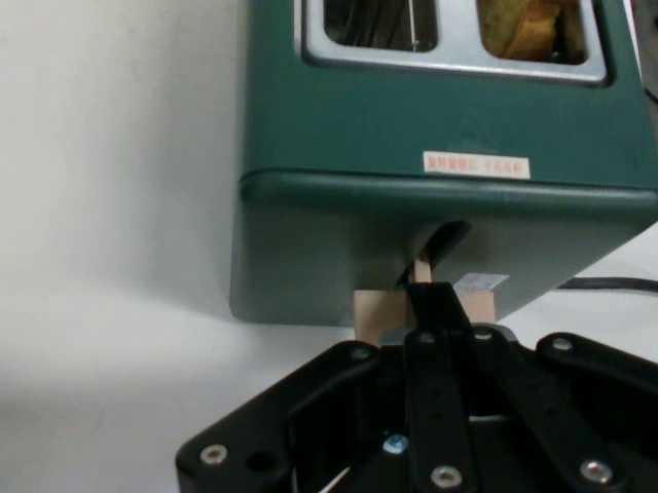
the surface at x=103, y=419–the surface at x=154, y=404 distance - 2.4 cm
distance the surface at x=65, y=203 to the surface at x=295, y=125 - 20.6 cm
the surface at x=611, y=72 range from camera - 20.0 cm
